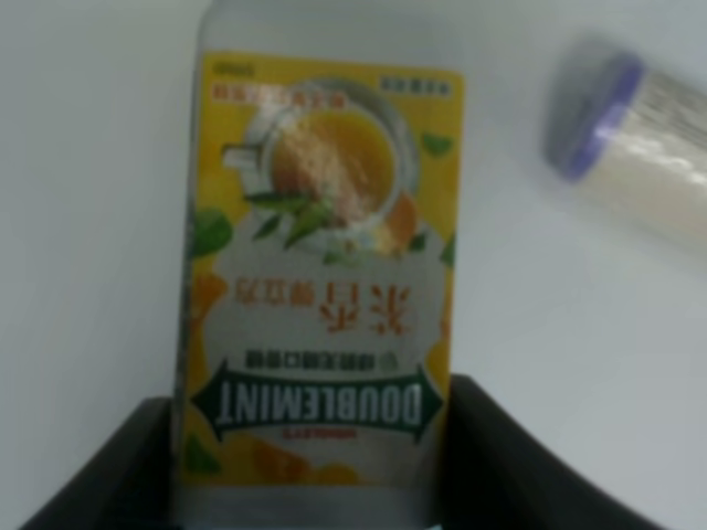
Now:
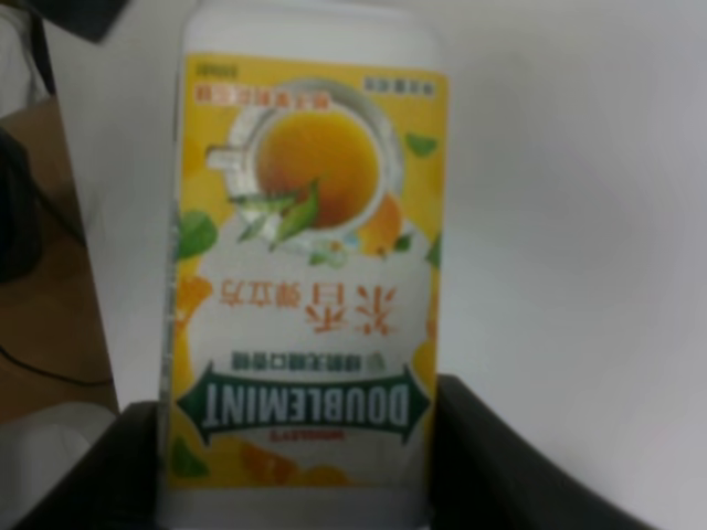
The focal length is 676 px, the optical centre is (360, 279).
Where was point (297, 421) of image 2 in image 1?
moved
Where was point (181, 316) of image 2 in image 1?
moved
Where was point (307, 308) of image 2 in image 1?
moved
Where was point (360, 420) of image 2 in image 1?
moved
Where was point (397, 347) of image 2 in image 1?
moved
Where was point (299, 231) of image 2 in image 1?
moved
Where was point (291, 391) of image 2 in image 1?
moved
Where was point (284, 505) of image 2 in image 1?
moved
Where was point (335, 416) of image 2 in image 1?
moved
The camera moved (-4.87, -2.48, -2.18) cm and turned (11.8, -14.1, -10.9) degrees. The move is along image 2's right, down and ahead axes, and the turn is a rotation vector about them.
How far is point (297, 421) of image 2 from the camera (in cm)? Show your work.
Match in image 1: it moved, so can't triangulate
Depth by eye ≈ 10.2 cm
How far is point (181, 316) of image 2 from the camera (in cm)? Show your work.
Match in image 1: it moved, so can't triangulate
Depth by eye ≈ 10.2 cm
